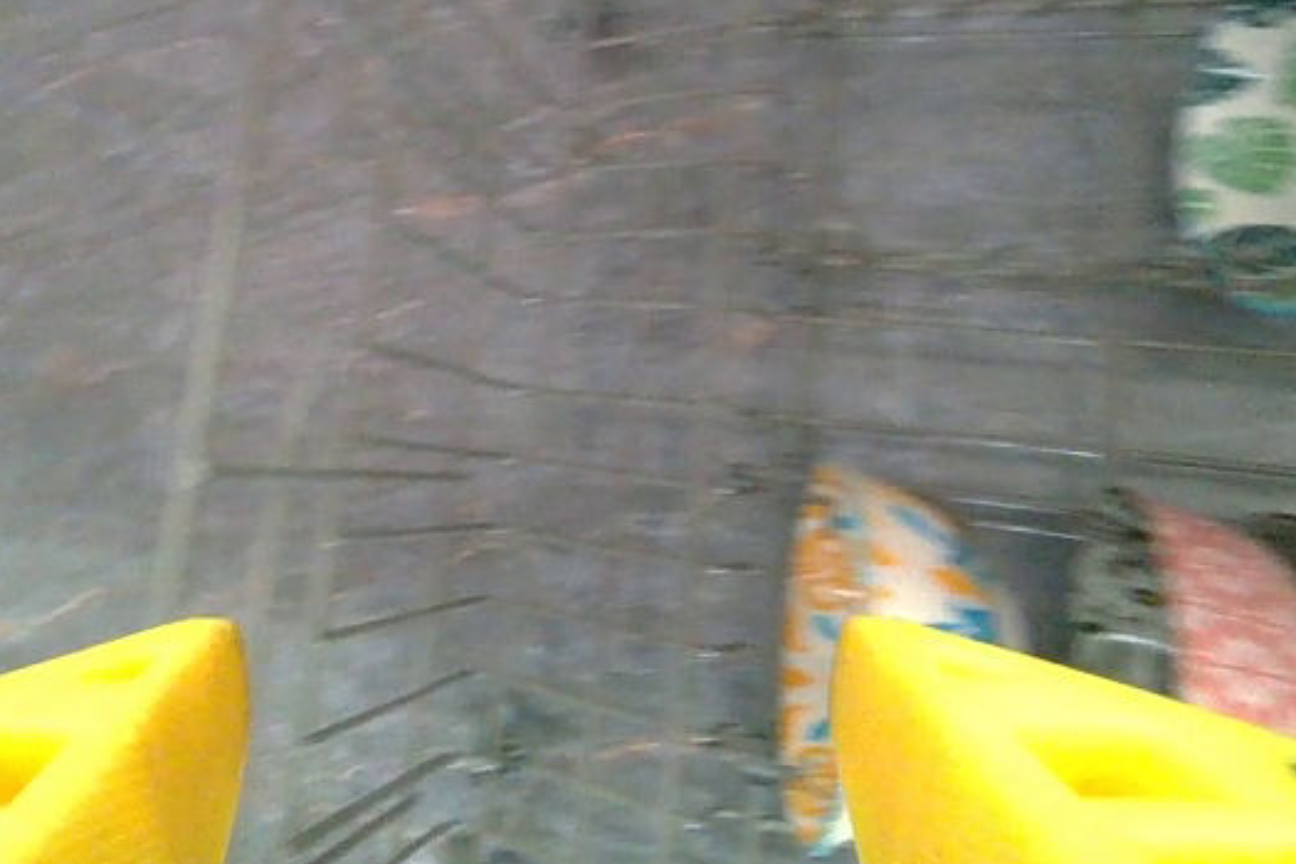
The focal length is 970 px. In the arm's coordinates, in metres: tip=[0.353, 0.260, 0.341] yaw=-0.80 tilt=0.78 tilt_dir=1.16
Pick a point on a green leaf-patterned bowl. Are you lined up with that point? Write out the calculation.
Green leaf-patterned bowl: at (1247, 122)
Spot straight below the gripper: (813, 581)
Offset right in the image ≈ 0.160 m
Offset up in the image ≈ 0.156 m
Image right, in the arm's axes = (cos(yaw), sin(yaw)) = (cos(-0.80), sin(-0.80)) = (0.697, -0.717)
Image up, in the arm's axes = (-sin(yaw), cos(yaw)) = (0.717, 0.697)
Move = offset right * image right + offset up * image up = 0.160 * (0.697, -0.717) + 0.156 * (0.717, 0.697) = (0.223, -0.006) m
New position = tip + move = (0.353, 0.260) + (0.223, -0.006) = (0.576, 0.254) m
Length of the move = sqrt(0.223^2 + (-0.006)^2) = 0.223 m
Lined up (within 0.02 m)? 0.223 >= 0.02, so no
